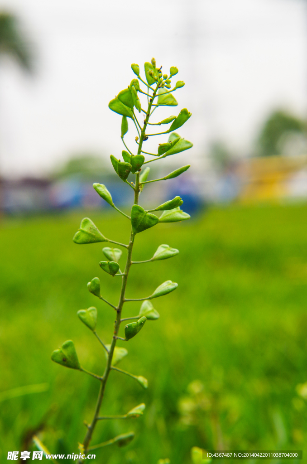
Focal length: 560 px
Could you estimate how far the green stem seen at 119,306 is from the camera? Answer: about 12.1 centimetres
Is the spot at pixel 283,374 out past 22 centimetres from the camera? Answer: no
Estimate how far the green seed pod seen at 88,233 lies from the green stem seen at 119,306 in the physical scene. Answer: about 1.7 centimetres
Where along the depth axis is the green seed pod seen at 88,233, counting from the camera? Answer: about 12.3 centimetres
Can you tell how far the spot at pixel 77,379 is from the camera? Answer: about 16.5 centimetres
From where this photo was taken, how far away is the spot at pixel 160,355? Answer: about 17.5 centimetres
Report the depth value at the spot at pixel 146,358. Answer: about 17.4 centimetres
